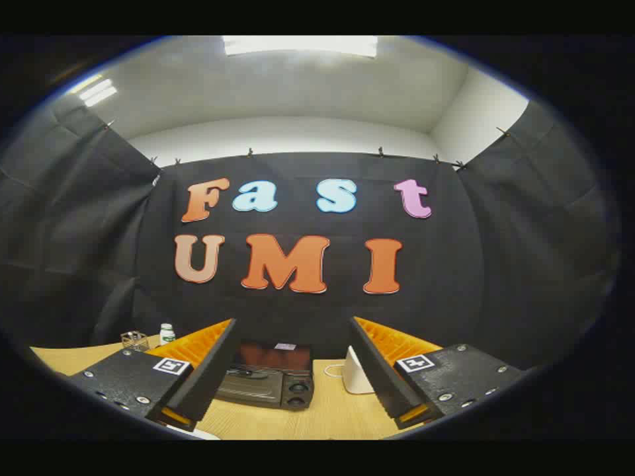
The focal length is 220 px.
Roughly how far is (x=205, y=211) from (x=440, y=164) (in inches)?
55.58

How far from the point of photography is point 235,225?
0.99 meters

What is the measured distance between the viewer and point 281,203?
1.03m

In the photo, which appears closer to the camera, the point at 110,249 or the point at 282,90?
the point at 110,249

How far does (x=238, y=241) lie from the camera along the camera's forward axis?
3.156 feet

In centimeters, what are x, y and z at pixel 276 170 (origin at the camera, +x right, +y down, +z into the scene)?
(-21.5, -42.2, 110.0)

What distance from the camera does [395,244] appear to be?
954mm

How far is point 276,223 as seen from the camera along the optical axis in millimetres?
989

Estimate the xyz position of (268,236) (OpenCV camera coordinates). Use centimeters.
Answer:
(-22.1, -1.0, 96.9)

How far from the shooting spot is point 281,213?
1009 millimetres

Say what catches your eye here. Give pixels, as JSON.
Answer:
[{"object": "green band", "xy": [167, 333]}, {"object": "thin white cord", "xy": [327, 373]}]

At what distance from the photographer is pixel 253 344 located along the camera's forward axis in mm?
531

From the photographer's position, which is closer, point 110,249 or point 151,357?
point 151,357

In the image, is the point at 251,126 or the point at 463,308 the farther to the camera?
the point at 251,126

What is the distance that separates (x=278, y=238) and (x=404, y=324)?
0.72m

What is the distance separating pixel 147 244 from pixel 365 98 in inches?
103.34

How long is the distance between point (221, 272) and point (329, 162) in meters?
0.85

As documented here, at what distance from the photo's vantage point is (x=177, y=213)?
1.02 m
